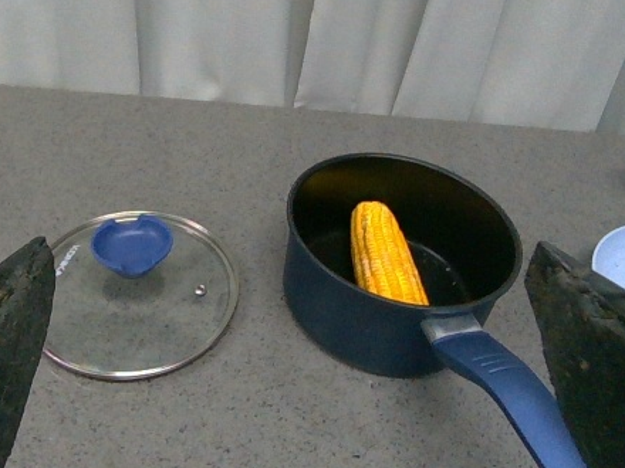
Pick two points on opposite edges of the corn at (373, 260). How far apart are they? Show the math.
Actual span ≈ 4.4 cm
Edge pixels: (354, 268), (407, 248)
Span in pixels = √((407 - 354)² + (268 - 248)²) = 57 px
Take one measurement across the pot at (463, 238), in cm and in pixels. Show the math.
Actual span ≈ 13.7 cm
Edge pixels: (417, 376), (509, 218)
Span in pixels = √((509 - 417)² + (376 - 218)²) = 183 px
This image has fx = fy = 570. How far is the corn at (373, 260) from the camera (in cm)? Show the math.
Distance from the camera = focal length · actual span / span in pixels = 570 · 4.4 / 57 = 44.0 cm
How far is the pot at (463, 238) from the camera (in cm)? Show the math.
Distance from the camera = focal length · actual span / span in pixels = 570 · 13.7 / 183 = 42.7 cm
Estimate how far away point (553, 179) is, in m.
0.632
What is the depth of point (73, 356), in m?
0.403
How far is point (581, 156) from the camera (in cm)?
67.4
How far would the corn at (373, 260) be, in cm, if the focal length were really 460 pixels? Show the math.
Distance from the camera = focal length · actual span / span in pixels = 460 · 4.4 / 57 = 35.5 cm
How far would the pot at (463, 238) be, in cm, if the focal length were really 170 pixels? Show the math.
Distance from the camera = focal length · actual span / span in pixels = 170 · 13.7 / 183 = 12.7 cm
